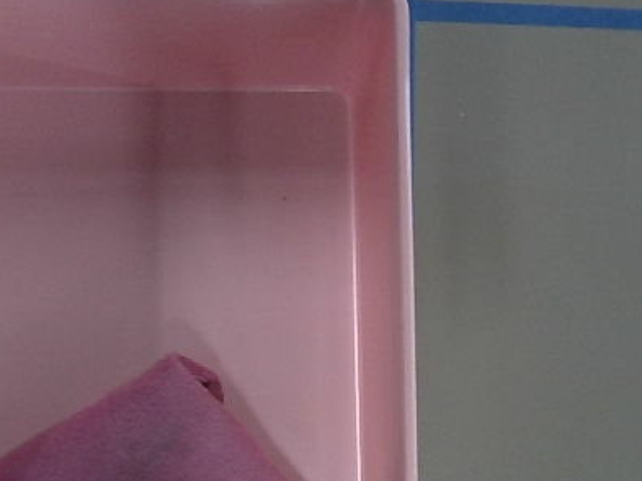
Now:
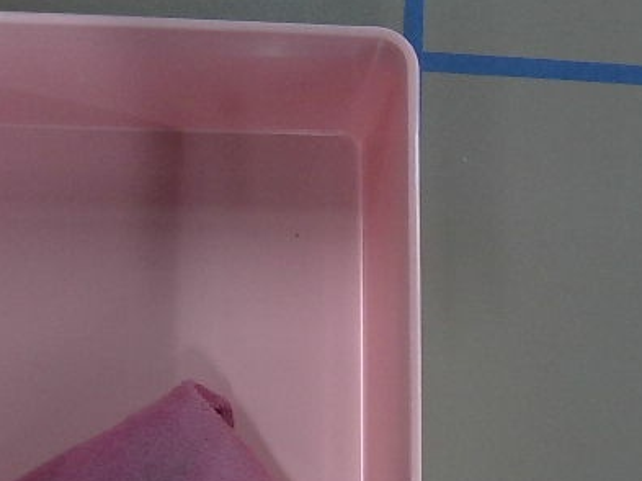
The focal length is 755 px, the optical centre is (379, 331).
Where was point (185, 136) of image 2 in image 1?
[164, 95]
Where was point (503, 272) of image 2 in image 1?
[504, 234]
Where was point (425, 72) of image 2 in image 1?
[420, 21]
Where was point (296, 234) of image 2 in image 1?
[284, 198]
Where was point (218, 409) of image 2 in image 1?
[204, 383]
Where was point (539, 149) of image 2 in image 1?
[541, 102]
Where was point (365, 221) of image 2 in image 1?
[356, 182]
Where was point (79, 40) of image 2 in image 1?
out of view
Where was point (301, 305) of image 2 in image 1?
[291, 272]
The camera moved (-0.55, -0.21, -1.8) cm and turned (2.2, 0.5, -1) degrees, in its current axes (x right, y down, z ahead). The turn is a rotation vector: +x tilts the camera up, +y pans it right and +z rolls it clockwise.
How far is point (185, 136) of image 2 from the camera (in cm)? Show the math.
Same point in image 1: (164, 95)
Lens distortion: small
Without the rotation = (164, 95) rotated by (-2.2, -0.5, 1) degrees = (163, 122)
Parallax in x = 163 − 185 = -22 px
Pixels from centre = 163 − 379 = -216 px
Depth = (focal length × move right − pixels from centre × move ahead) ÷ parallax = (755 × (-0.55) − (-216) × (-1.8)) ÷ (-22) = (-415.25 − 388.8) ÷ (-22) = -804.05 ÷ (-22) = 36.5 cm
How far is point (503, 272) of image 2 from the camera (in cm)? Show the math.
Same point in image 1: (504, 234)
Lens distortion: small
Without the rotation = (504, 234) rotated by (-2.2, -0.5, 1) degrees = (498, 266)
Parallax in y = 266 − 272 = -6 px, too small to triangulate
Depth by eye ≈ 38.4 cm
